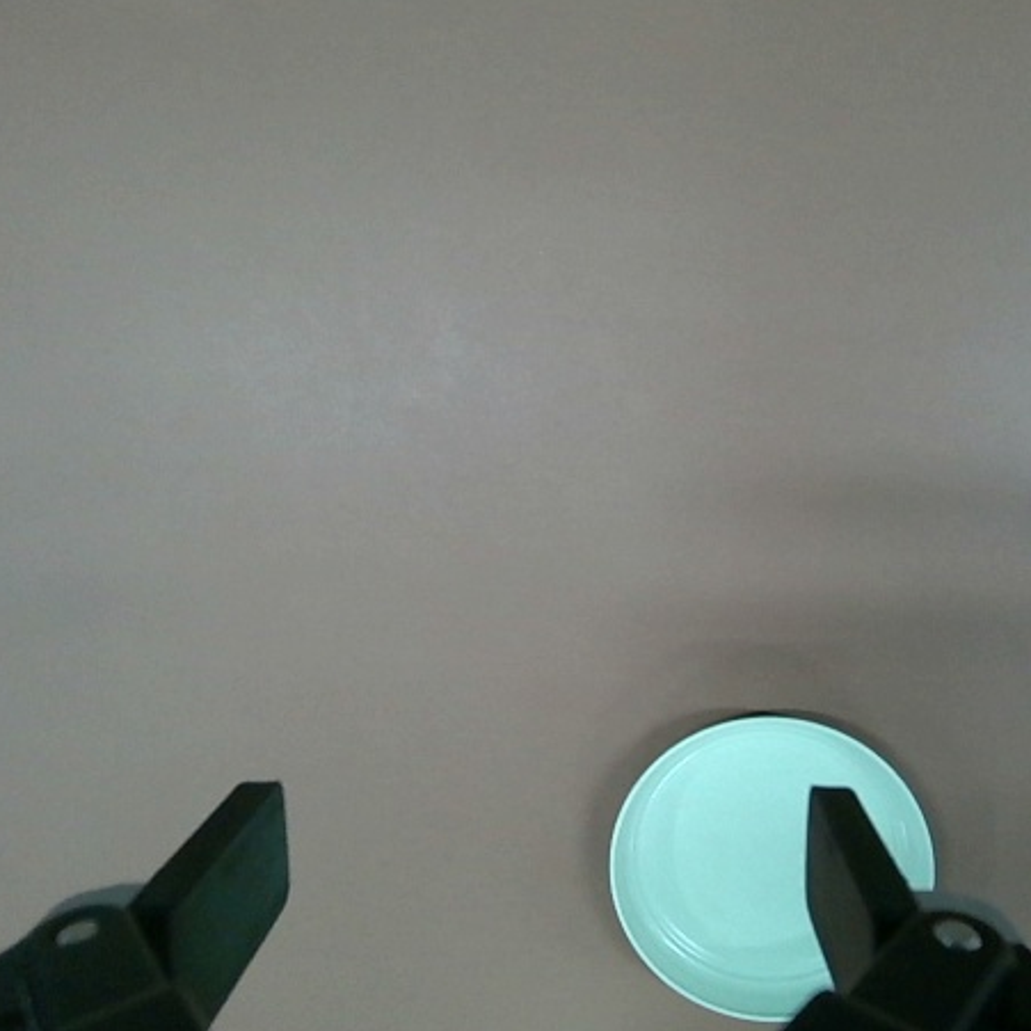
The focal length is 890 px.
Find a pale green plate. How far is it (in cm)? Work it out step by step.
Position in the image: (709, 851)
Edges: (649, 967), (869, 751)
Size in pixels = sqrt((869 - 649)**2 + (967 - 751)**2) = 308 px
True size ~ 18.7 cm
Distance = focal length * true size / size in pixels = 890 * 18.7 / 308 = 54.0 cm
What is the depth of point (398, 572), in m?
0.54
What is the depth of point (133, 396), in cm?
54.0
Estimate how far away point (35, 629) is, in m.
0.56
